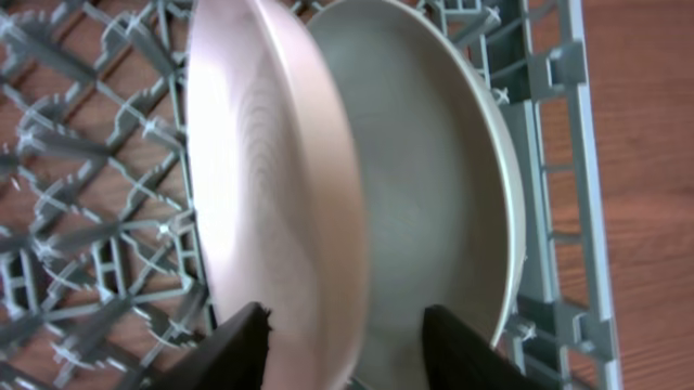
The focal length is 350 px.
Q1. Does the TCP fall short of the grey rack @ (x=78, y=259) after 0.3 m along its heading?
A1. no

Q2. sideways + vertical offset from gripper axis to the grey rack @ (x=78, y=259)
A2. left 0.182 m, then down 0.069 m

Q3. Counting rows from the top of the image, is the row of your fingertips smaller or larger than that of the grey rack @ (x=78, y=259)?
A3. larger

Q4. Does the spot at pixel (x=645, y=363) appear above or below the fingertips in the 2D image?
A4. below

